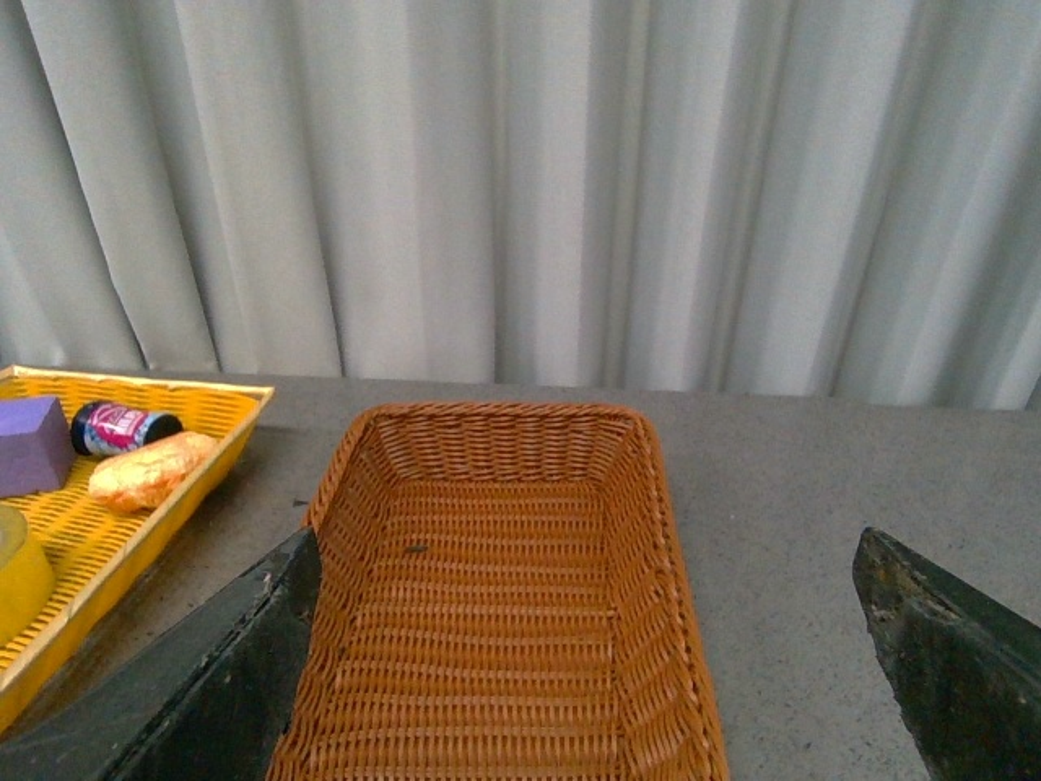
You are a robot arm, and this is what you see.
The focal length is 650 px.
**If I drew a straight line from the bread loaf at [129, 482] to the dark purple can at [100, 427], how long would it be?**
98 millimetres

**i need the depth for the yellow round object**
423 millimetres

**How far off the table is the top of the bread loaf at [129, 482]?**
55 millimetres

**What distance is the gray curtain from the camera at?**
600 millimetres

